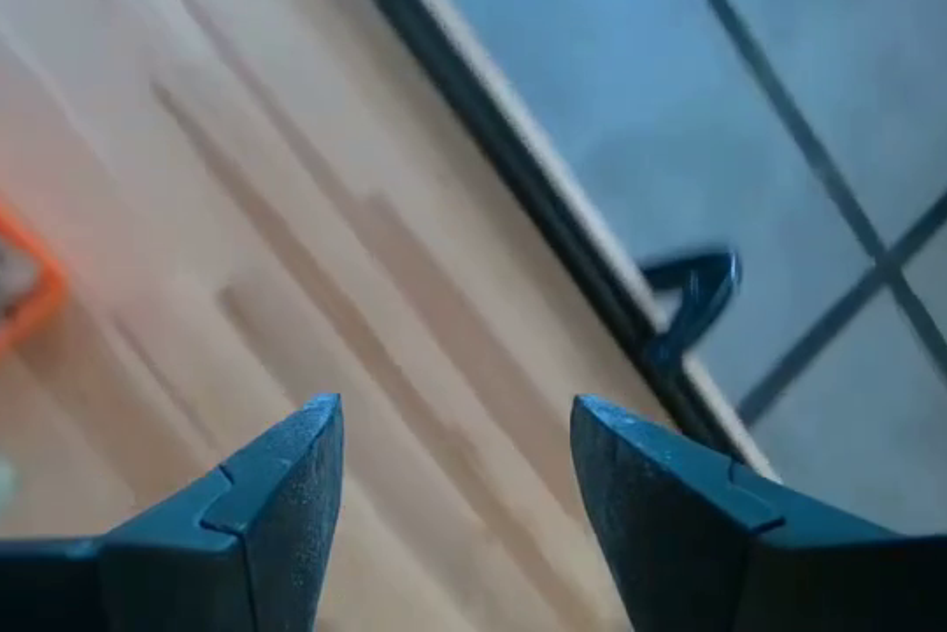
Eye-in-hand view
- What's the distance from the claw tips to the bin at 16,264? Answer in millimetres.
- About 259 millimetres
